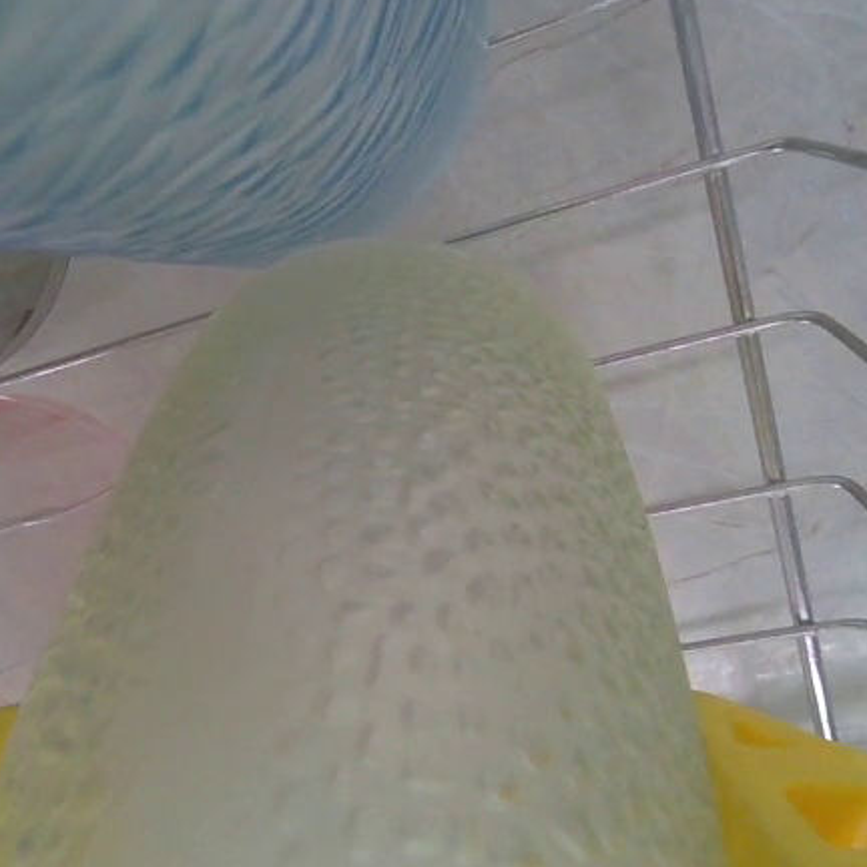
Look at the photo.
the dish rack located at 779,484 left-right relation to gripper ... right
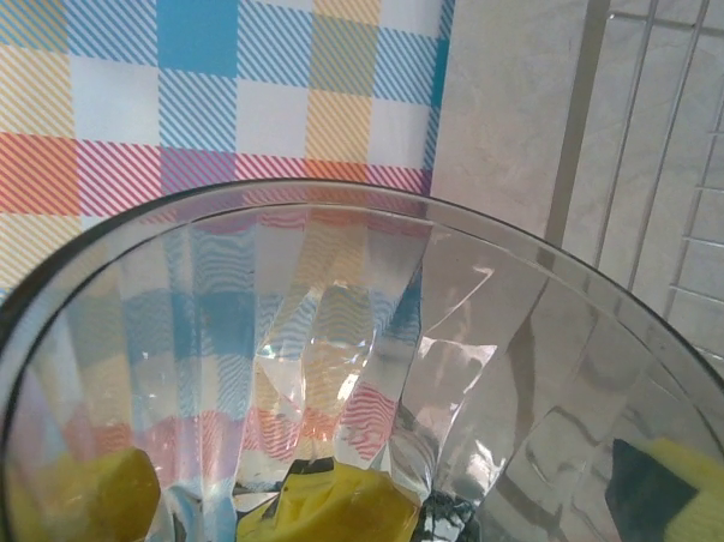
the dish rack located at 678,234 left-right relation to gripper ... right
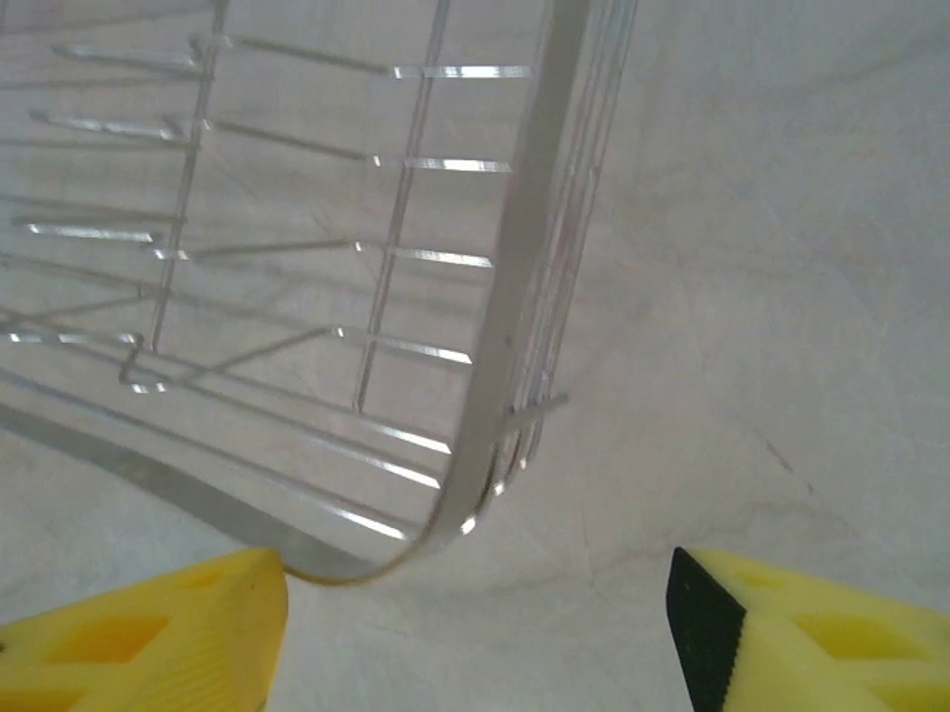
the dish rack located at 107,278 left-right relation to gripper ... left
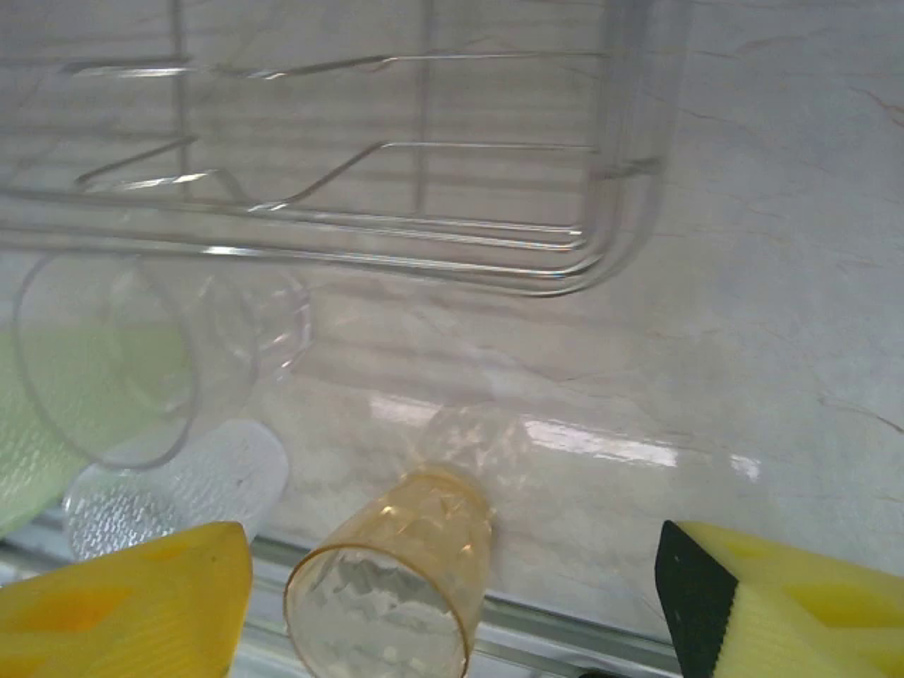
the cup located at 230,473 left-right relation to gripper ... left
